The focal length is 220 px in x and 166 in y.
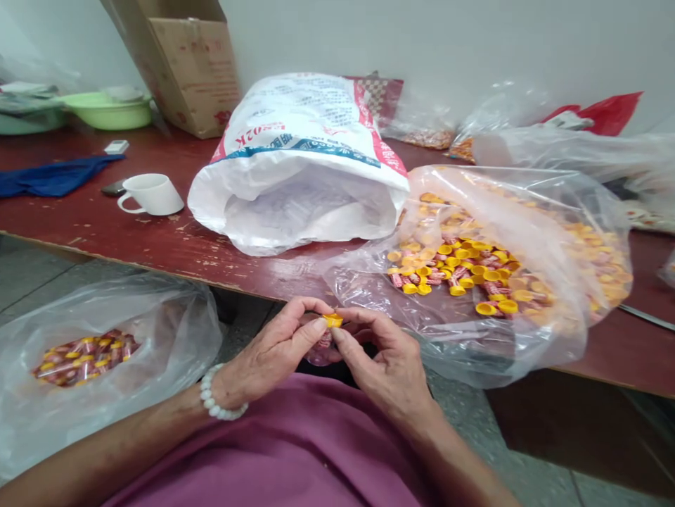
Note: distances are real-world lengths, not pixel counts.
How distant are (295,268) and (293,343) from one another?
0.813 feet

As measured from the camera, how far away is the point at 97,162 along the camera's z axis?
0.61 meters

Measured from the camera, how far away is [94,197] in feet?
1.70

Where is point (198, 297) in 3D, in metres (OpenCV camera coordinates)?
(-0.372, 0.157, 0.546)

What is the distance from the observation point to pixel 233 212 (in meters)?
0.49

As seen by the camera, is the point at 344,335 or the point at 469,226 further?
the point at 469,226

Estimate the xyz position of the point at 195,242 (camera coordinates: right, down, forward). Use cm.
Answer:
(-30.8, -3.3, 44.1)

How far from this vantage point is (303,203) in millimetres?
581

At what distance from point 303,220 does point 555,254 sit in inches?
16.98

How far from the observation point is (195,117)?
773 mm

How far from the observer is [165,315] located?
1.817 feet

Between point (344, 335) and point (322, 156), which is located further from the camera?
point (322, 156)

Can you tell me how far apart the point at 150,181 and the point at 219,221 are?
19.4 cm

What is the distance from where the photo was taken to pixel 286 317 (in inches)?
8.12

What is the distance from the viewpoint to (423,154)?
105.9 cm

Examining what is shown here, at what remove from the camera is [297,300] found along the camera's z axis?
0.23 m

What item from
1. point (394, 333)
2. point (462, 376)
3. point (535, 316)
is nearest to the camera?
point (394, 333)

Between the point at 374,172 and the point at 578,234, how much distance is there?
1.581 ft

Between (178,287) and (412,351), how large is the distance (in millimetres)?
539

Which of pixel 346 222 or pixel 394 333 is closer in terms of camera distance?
pixel 394 333

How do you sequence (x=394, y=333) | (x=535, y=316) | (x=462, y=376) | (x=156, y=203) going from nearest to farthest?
(x=394, y=333)
(x=462, y=376)
(x=535, y=316)
(x=156, y=203)

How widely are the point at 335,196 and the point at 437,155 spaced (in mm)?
685

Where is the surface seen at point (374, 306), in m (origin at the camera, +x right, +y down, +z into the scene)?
(0.058, 0.114, 0.370)
